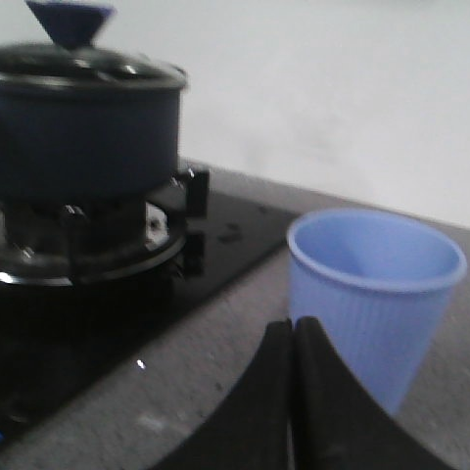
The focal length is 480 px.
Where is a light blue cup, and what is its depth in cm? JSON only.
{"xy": [374, 273], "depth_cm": 25.0}
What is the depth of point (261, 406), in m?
0.071
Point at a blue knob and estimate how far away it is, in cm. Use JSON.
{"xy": [71, 23], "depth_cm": 33.9}
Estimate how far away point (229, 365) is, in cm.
29.0
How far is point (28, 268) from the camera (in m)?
0.349
